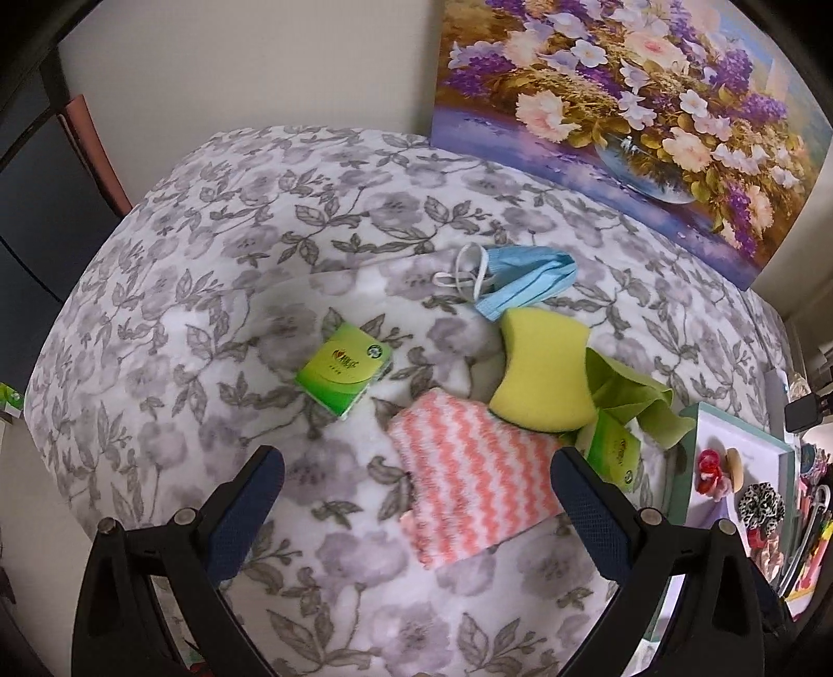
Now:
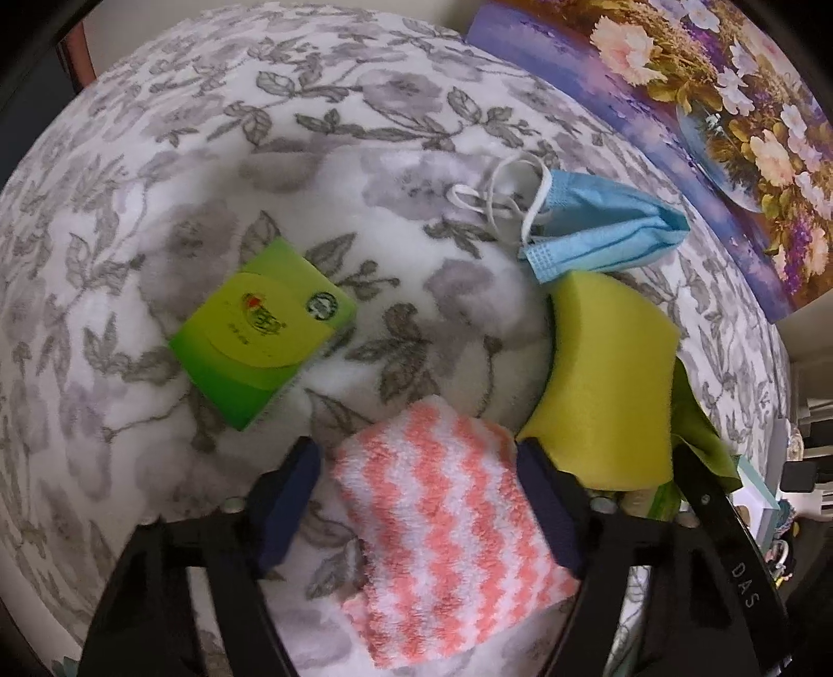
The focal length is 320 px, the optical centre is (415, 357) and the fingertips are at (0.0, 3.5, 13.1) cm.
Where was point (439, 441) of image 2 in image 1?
[439, 407]
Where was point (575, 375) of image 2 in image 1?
[513, 371]
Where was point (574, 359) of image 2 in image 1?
[512, 362]
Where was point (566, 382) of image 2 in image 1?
[508, 375]
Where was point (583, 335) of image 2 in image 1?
[516, 347]
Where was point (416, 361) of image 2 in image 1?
[427, 375]
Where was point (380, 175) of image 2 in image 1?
[392, 277]
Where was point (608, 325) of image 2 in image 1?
[530, 334]
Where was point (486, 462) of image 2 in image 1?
[467, 416]
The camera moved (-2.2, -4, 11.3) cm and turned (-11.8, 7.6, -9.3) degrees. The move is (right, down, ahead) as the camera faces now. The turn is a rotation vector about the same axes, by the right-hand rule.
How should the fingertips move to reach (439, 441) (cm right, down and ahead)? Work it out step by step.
Same point in image 1: (439, 407)
Lens distortion: small
Without the rotation = (439, 407) rotated by (11.8, -7.6, 9.3) degrees = (394, 341)
Disparity in y = 341 - 441 = -100 px
Pixels from centre = 341 - 357 = -16 px
Depth = (focal length * move down - pixels from centre * move ahead) / disparity = (320 * (-4) - (-16) * 11.3) / (-100) = (-1280 - (-180.8)) / (-100) = -1099.2 / (-100) = 11.0 cm
Right of the camera = (x - centre x) * depth / focal length = (439 - 415) * 11.0 / 320 = 0.8 cm
Down from the camera = (y - centre y) * depth / focal length = (441 - 357) * 11.0 / 320 = 2.9 cm
From the fingertips = (right, down, depth) - fingertips = (0.8, 2.9, 11.0) - (0.0, 3.5, 13.1) = (0.8, -0.6, -2.1) cm
If I closed now, would that point be between the fingertips? maybe
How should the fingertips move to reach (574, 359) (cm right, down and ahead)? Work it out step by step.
Same point in image 1: (512, 362)
Lens distortion: too large to triangulate
Depth by eye: about 11.6 cm
Right of the camera: about 6.3 cm
Down from the camera: about 0.1 cm
From the fingertips = (right, down, depth) - fingertips = (6.3, 0.1, 11.6) - (0.0, 3.5, 13.1) = (6.3, -3.4, -1.5) cm
If I closed now, would that point be between the fingertips? no
